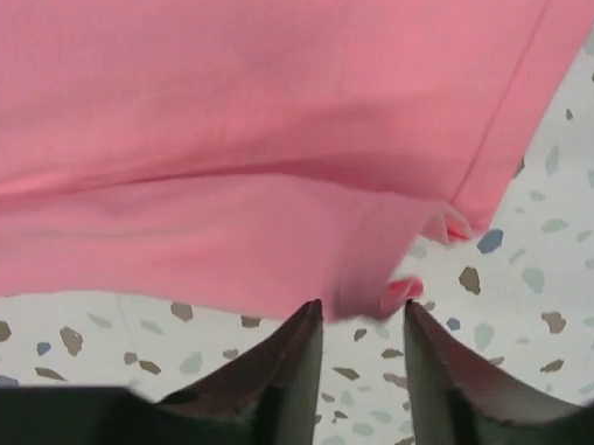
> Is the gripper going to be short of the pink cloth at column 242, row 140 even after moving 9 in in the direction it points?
No.
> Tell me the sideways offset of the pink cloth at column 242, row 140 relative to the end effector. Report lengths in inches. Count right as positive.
-2.2
